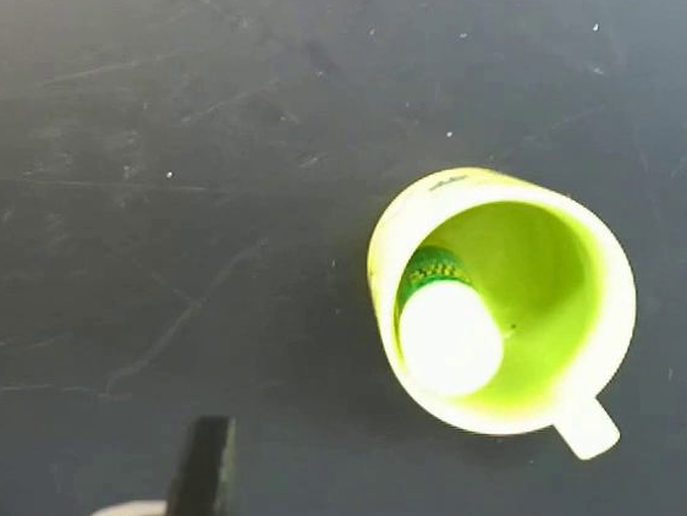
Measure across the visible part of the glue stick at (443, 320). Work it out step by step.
Real span ≈ 3.1 cm
Edge pixels: (398, 344), (485, 300)
Span in pixels = √((485 - 398)² + (344 - 300)²) = 97 px
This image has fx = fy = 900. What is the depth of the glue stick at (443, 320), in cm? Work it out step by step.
Distance from the camera = focal length × real span / span in pixels = 900 × 3.1 / 97 = 28.8 cm
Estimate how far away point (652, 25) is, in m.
0.369
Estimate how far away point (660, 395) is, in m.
0.415
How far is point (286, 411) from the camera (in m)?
0.416
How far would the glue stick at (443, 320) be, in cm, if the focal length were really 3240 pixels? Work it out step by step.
Distance from the camera = focal length × real span / span in pixels = 3240 × 3.1 / 97 = 103.5 cm
